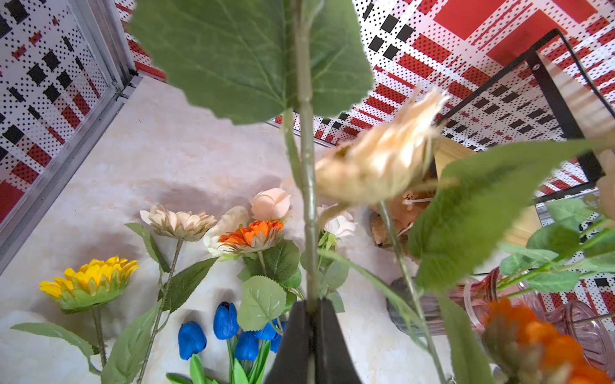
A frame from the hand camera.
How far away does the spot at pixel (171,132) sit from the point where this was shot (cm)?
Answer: 41.9 centimeters from the camera.
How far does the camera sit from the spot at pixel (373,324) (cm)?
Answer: Depth: 42.4 centimeters.
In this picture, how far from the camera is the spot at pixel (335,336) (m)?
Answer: The camera is 0.071 meters from the spot at pixel (335,336).
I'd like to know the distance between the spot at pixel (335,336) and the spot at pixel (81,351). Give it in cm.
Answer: 34.9 centimeters
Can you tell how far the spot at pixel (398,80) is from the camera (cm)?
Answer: The spot at pixel (398,80) sits about 42.5 centimeters away.
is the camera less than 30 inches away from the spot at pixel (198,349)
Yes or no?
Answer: yes
